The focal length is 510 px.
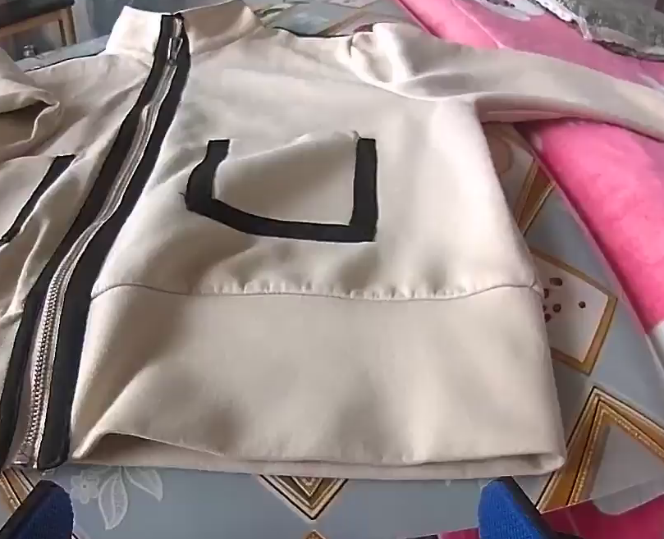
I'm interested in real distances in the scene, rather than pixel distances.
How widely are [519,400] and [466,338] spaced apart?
0.042m

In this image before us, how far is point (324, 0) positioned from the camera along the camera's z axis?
665mm

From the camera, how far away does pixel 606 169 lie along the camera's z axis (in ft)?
1.276

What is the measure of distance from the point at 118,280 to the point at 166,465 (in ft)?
0.337

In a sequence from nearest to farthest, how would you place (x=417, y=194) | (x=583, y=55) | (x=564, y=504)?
(x=564, y=504) → (x=417, y=194) → (x=583, y=55)

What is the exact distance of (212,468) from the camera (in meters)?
0.212

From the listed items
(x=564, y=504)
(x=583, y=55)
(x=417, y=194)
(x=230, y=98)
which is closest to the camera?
(x=564, y=504)

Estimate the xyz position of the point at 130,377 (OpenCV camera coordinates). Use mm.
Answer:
(-96, 51, 225)

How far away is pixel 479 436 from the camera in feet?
0.702

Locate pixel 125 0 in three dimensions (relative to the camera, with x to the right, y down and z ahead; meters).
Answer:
(-0.702, -1.007, 1.533)

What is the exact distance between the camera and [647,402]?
0.242 metres

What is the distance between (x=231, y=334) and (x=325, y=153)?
167 millimetres

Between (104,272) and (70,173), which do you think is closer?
(104,272)

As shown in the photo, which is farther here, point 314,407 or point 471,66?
point 471,66

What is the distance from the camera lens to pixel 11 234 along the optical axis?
29.4 centimetres

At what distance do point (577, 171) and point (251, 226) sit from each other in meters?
0.289

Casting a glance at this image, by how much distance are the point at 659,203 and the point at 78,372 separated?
426mm

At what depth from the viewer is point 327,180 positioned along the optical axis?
33.8cm

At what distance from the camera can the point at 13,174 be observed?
1.156 feet

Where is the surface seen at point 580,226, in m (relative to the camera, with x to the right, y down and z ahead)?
(0.183, -0.037, 0.341)

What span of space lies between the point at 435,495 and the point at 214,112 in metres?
0.330

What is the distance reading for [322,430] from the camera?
8.58 inches

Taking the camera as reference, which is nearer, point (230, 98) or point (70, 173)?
point (70, 173)
